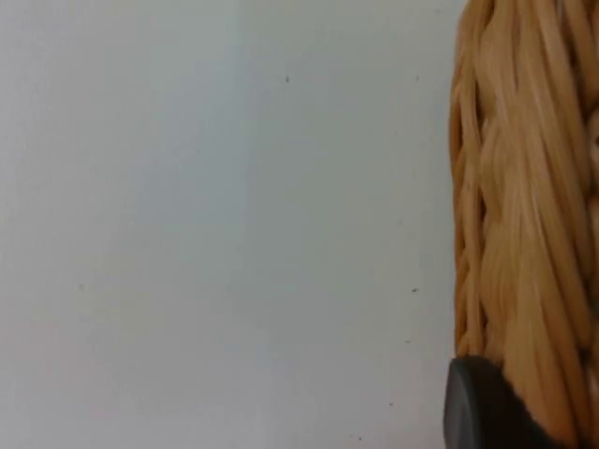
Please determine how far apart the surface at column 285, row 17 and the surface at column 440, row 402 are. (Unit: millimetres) That's roughly 114 mm.
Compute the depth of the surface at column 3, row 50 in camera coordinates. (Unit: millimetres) 134 mm.
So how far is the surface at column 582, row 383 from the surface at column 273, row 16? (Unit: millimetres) Approximately 110 mm.
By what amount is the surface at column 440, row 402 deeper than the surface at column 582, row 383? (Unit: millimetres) by 70 mm
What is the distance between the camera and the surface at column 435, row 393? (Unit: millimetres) The camera is 165 mm from the surface at column 435, row 393.
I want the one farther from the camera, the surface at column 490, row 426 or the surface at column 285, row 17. That would be the surface at column 285, row 17.
